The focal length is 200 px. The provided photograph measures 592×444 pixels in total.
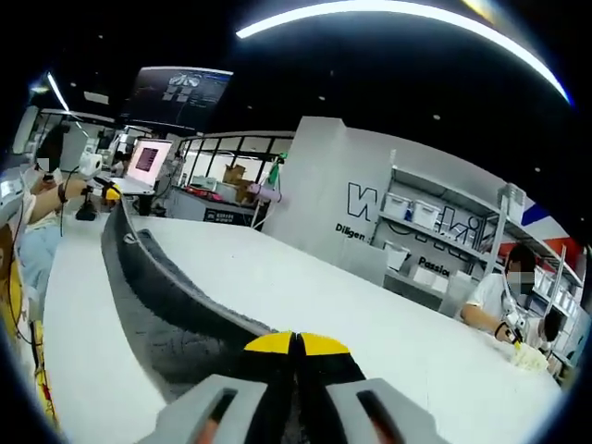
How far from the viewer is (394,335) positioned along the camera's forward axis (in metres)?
0.45

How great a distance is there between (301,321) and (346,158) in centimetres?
265.5

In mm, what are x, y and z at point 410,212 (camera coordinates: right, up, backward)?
(1265, 284, -1917)

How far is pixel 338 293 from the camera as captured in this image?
667 mm

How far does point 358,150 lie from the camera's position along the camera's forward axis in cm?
253.9

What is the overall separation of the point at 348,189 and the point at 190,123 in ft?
7.44

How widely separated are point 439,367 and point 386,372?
7.48 inches

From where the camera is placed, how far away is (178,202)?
7.956 feet

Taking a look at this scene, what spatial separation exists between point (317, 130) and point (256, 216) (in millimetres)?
1687

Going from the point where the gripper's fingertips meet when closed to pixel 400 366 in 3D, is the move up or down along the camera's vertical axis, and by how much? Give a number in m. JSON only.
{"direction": "down", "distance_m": 0.225}

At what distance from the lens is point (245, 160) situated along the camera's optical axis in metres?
4.14

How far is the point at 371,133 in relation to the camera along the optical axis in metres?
2.46

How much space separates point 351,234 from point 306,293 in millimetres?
2071

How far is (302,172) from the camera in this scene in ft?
9.39

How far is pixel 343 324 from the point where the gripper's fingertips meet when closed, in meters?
0.39

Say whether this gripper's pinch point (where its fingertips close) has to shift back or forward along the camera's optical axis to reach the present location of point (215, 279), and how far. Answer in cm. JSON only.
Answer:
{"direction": "forward", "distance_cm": 33.7}

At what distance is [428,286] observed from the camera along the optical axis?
162.7 centimetres

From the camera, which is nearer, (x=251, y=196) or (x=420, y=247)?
(x=420, y=247)

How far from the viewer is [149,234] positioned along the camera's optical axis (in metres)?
0.50

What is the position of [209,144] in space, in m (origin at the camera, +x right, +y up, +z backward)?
(-2.572, 2.722, -4.840)

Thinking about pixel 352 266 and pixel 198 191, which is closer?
pixel 352 266

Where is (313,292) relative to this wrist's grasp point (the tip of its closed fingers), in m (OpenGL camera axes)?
(0.039, -0.121, -0.479)

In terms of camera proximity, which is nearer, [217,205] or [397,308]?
[397,308]

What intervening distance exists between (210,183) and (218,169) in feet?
7.01

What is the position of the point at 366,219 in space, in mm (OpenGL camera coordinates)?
(911, 235, -2448)

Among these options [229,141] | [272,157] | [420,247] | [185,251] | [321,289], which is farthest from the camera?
[229,141]

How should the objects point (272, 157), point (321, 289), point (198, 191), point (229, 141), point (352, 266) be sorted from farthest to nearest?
1. point (229, 141)
2. point (272, 157)
3. point (198, 191)
4. point (352, 266)
5. point (321, 289)
